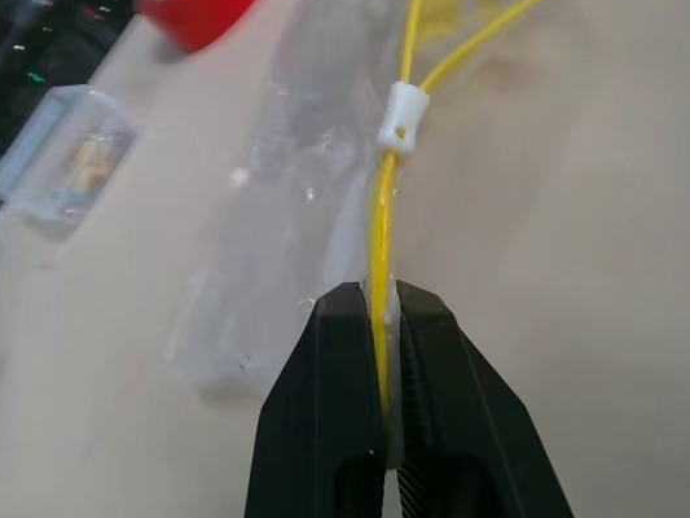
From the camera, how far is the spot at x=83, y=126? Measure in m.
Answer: About 0.410 m
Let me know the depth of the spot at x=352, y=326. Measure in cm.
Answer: About 7.5 cm
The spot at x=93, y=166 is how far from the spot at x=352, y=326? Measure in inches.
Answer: About 14.0 in
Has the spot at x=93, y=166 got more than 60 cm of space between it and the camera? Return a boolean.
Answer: False
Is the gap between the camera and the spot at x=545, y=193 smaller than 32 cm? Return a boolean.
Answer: True
